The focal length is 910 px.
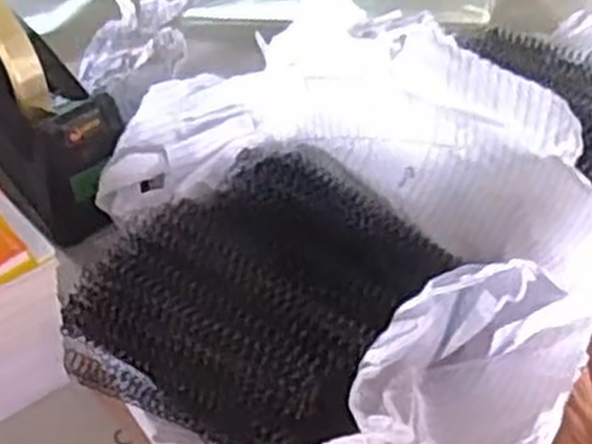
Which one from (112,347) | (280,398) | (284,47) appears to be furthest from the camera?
(284,47)

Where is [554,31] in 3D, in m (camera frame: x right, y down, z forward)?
(0.204, -0.150, 0.751)

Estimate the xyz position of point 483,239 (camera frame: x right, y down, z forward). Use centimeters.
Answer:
(10.8, 1.1, 54.1)

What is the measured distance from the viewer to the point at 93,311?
1.628 ft

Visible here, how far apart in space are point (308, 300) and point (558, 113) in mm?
164

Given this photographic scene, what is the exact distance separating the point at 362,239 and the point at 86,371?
0.177 metres

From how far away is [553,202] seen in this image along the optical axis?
1.680ft

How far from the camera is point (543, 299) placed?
0.467 m

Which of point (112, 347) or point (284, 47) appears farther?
point (284, 47)

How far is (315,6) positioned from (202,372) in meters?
0.225

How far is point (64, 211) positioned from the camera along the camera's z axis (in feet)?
1.896

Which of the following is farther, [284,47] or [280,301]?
[284,47]

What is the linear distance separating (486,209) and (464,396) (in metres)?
0.118

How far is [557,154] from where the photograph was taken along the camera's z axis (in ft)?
1.672

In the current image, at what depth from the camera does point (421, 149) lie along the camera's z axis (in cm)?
56.2

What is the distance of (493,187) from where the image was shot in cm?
53.9

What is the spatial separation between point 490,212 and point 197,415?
0.209 metres

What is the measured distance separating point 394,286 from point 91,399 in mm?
184

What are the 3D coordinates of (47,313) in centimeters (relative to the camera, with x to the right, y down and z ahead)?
(-13.4, 4.9, 48.0)

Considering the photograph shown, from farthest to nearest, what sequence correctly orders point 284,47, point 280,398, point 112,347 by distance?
point 284,47 → point 112,347 → point 280,398

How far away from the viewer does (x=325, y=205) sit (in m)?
0.558

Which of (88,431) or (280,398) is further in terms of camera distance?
(88,431)

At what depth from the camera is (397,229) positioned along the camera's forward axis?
552 mm
